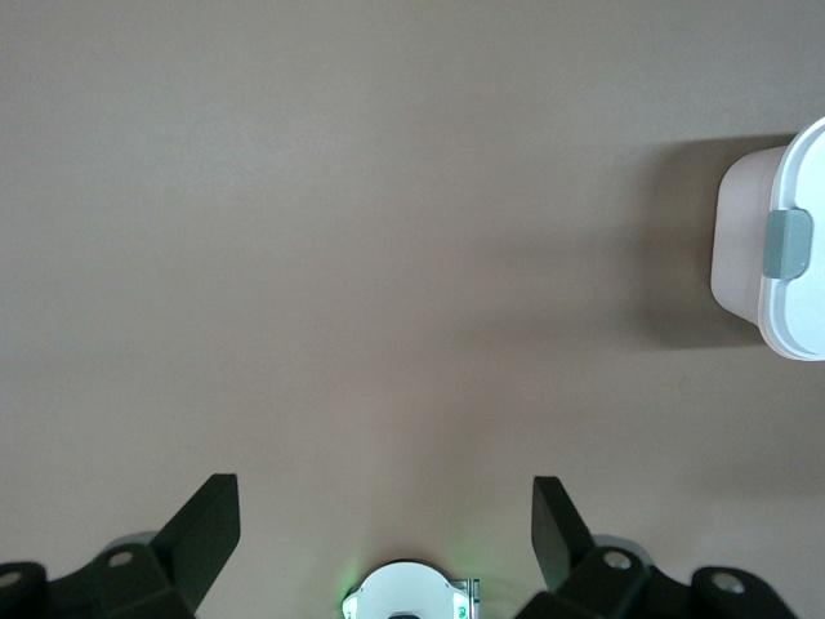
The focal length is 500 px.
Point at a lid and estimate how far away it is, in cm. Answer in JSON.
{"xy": [792, 306], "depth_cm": 48.3}
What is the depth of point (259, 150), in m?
0.59
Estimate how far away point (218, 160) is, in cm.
59.1
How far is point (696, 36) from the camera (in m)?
0.56
